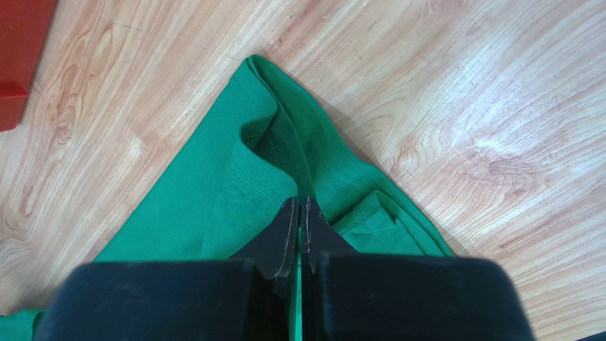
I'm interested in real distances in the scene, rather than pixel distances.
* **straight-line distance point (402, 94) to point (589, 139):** 0.09 m.
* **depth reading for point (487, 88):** 0.16 m.
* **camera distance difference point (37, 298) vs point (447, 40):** 0.23 m.
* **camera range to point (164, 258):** 0.28 m.
